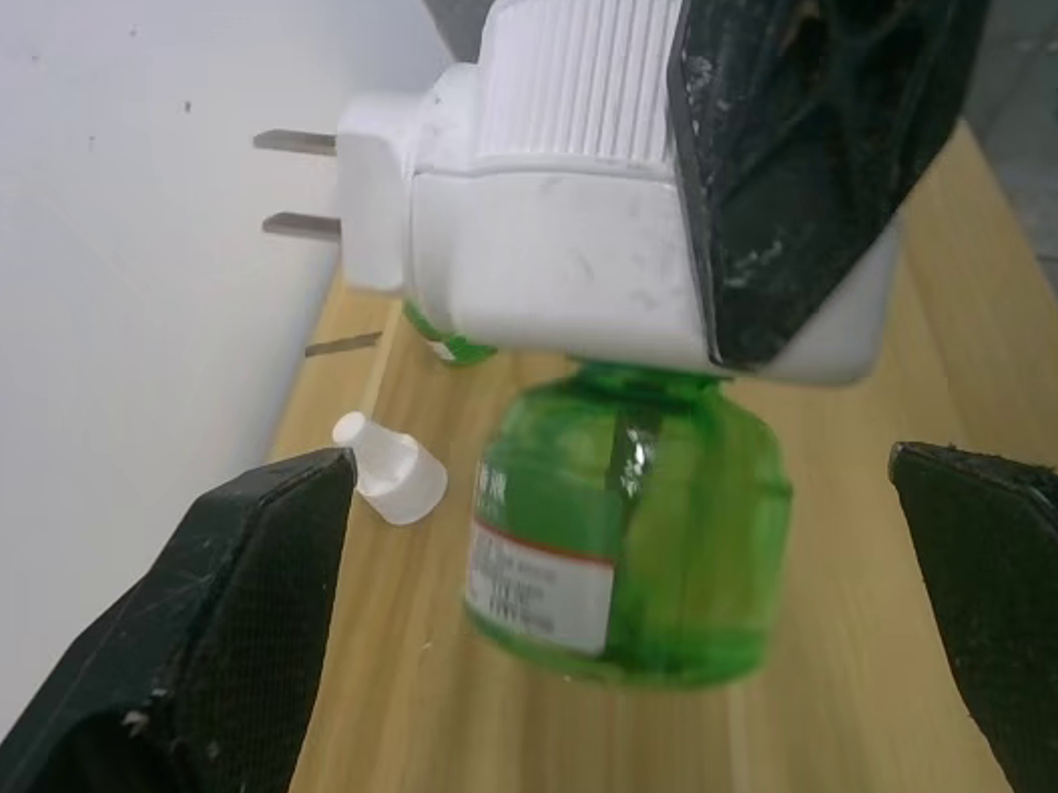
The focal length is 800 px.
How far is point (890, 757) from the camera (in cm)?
16.3
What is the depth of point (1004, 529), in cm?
7.6
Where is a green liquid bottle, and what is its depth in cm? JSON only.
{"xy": [623, 529], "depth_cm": 9.3}
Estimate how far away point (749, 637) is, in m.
0.103
